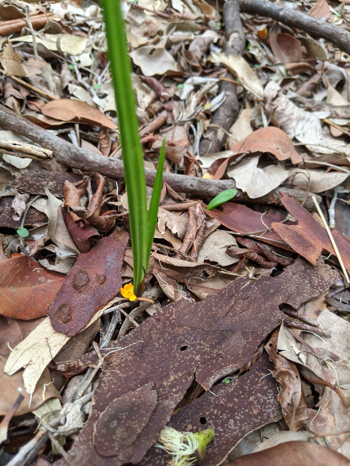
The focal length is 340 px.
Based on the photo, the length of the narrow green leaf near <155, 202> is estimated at 8.0 cm.
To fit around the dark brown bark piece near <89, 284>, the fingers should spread 3.8 cm.
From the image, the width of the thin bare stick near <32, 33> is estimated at 0.4 cm.
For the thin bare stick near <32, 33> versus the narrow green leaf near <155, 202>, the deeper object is the thin bare stick.
